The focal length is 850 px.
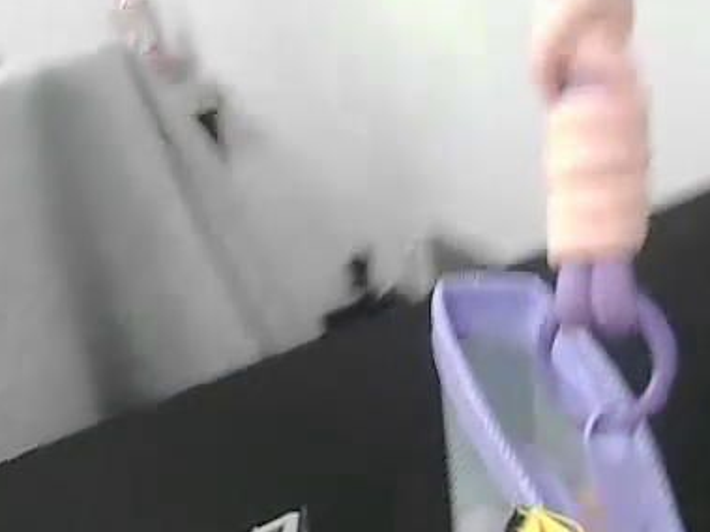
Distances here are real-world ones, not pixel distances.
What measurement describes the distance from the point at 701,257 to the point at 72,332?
50.5 cm

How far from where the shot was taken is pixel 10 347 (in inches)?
25.87

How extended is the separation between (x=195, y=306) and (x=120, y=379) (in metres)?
0.089

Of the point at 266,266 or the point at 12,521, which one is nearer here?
the point at 12,521

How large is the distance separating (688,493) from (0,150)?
0.521m

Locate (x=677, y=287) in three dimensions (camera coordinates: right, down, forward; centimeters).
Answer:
(24.5, 1.7, 65.4)

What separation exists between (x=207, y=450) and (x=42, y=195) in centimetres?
23.9

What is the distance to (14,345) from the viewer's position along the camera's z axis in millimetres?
658

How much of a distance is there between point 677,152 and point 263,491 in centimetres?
90.6

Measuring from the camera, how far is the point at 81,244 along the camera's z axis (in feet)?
2.204

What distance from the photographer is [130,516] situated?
1.733 feet

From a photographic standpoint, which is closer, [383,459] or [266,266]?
[383,459]

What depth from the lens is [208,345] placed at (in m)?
0.742

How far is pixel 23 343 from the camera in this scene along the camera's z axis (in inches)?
25.98

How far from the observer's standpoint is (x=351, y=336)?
0.671 metres

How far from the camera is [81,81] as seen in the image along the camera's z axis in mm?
666

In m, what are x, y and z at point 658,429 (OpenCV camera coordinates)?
(0.178, 0.096, 0.499)

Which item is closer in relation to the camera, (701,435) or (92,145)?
(701,435)

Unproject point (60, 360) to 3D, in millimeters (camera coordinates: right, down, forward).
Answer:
(-233, 75, 672)

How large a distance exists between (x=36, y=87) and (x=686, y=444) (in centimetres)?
51.3

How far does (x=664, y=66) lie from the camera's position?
118.1 centimetres
